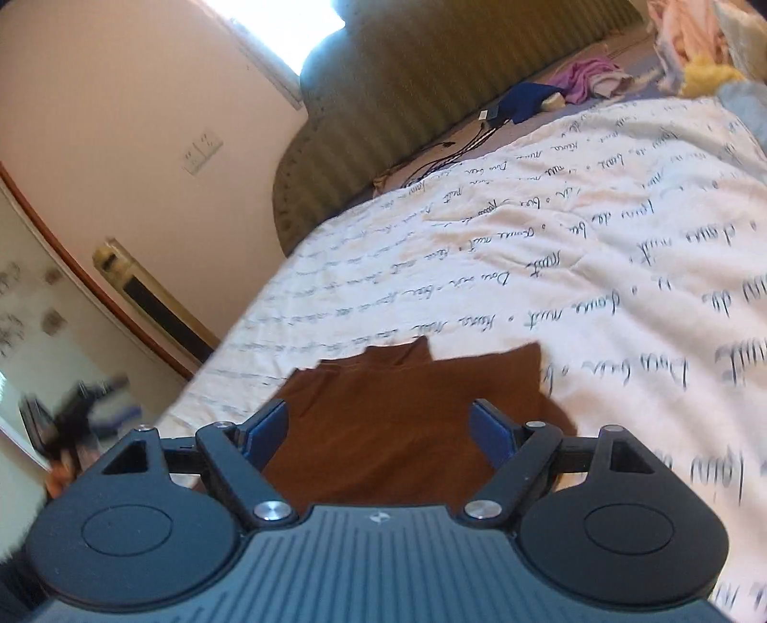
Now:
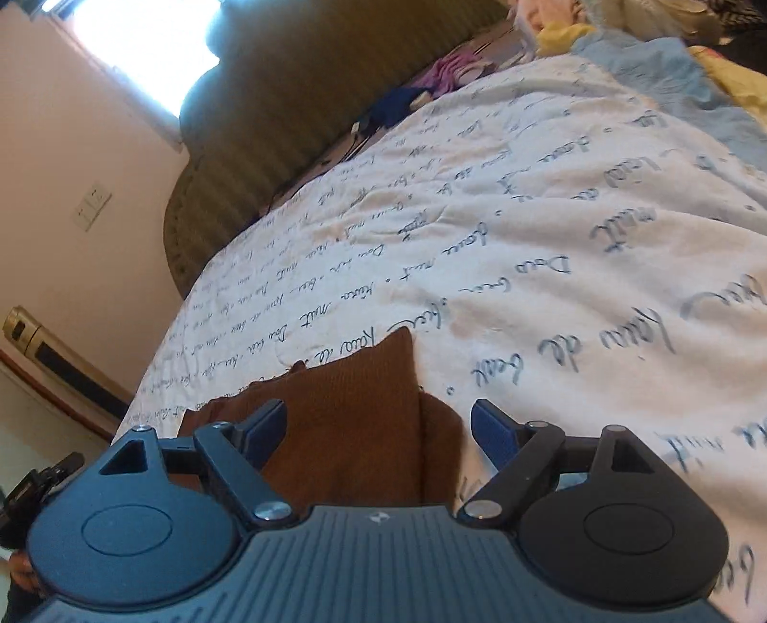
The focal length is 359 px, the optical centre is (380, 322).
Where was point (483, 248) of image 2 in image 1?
[614, 317]
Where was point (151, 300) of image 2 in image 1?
[251, 250]
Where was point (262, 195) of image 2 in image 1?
[380, 166]
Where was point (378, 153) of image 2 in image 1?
[512, 160]
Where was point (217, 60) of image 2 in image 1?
[342, 23]
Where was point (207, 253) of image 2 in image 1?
[316, 215]
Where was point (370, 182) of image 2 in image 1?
[501, 193]
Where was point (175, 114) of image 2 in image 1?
[296, 72]
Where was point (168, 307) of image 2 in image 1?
[268, 261]
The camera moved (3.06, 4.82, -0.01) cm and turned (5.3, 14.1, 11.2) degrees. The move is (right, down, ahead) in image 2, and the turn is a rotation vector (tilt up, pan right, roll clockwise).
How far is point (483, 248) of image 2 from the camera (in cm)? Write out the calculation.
Match in image 1: (614, 317)
Lens distortion: too large to triangulate
Depth ≈ 25.4 cm
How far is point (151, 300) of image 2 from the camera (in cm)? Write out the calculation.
Match in image 1: (251, 250)
Lens distortion: too large to triangulate
Depth ≈ 109.4 cm
